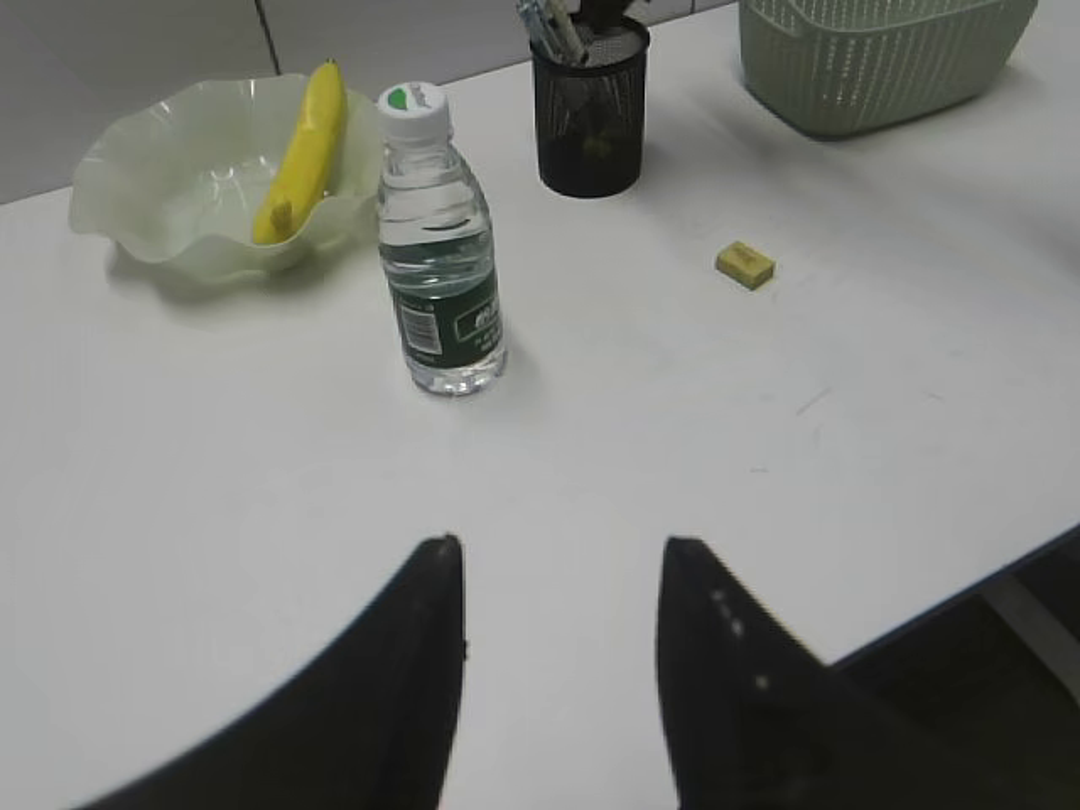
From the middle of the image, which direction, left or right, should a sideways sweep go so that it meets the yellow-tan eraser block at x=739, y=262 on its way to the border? right
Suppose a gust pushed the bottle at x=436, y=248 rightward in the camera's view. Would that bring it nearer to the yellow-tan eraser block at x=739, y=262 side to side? yes
